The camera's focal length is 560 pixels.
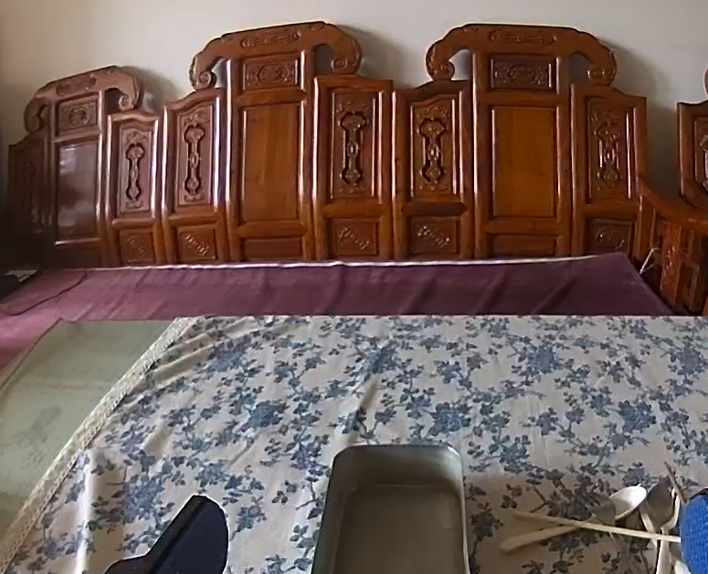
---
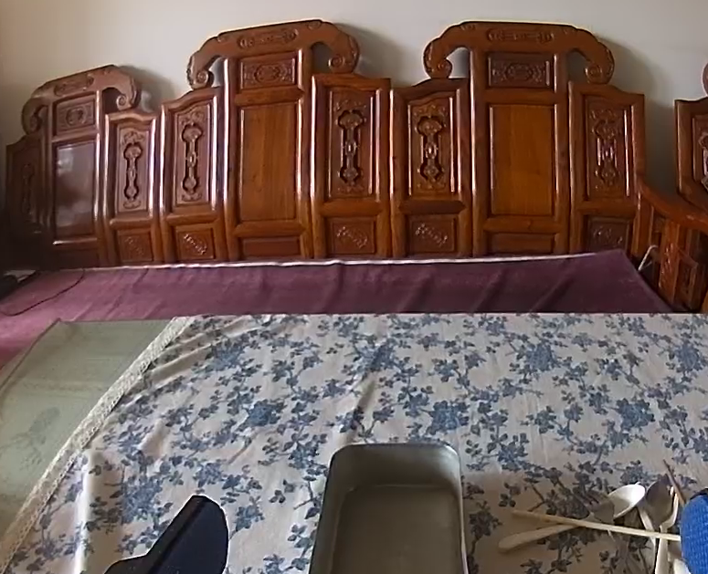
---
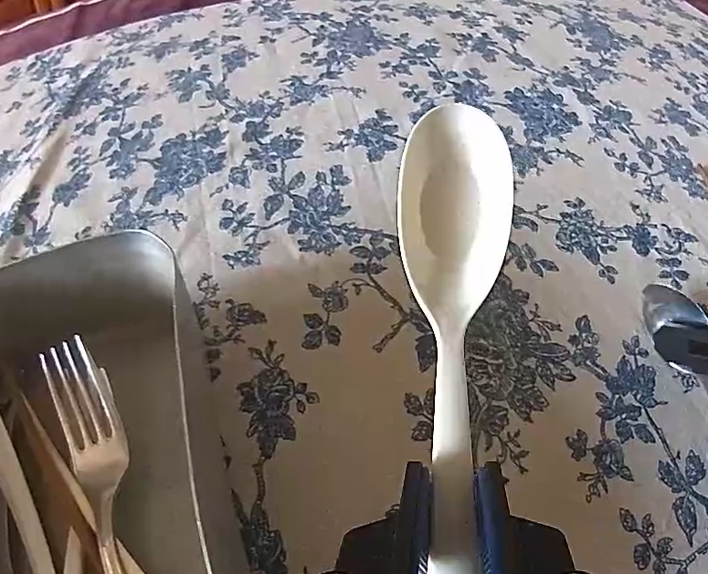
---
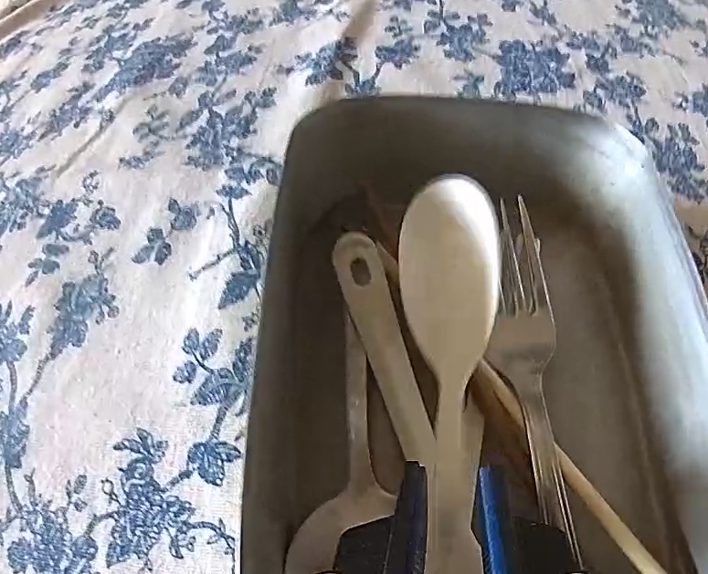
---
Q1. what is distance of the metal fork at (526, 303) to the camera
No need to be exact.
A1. 0.2 m

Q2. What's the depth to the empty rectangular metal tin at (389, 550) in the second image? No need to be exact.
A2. 0.5 m

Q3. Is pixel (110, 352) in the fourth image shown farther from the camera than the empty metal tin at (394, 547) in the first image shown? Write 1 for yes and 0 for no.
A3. 0

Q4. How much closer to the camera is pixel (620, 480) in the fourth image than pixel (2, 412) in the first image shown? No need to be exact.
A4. 0.6 m

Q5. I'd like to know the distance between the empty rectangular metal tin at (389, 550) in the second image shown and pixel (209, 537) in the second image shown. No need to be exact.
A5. 0.4 m

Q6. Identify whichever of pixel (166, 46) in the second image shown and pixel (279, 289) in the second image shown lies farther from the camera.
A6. pixel (166, 46) in the second image shown

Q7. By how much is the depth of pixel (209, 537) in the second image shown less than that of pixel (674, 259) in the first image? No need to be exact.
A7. 1.0 m

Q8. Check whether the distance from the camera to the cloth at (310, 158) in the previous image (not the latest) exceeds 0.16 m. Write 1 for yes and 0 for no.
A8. 1

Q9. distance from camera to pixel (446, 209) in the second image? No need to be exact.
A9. 1.5 m

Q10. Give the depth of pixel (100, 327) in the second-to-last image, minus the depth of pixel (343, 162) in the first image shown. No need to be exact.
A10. -1.3 m

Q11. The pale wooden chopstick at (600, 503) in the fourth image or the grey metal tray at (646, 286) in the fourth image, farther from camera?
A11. the grey metal tray

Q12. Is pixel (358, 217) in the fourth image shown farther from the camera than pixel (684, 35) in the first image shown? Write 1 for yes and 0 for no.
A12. 0

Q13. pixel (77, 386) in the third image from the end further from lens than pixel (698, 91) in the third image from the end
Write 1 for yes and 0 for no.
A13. 0

